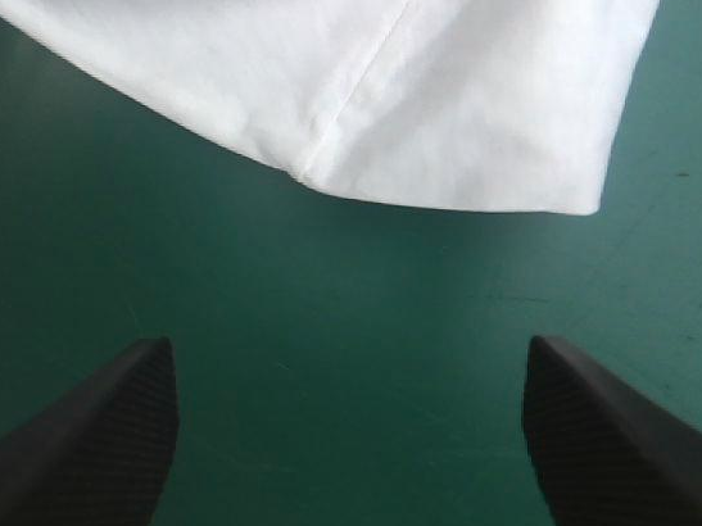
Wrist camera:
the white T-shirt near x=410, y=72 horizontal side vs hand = right
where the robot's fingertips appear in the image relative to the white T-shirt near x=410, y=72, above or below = below
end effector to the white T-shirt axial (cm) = 11
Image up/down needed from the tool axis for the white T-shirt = up
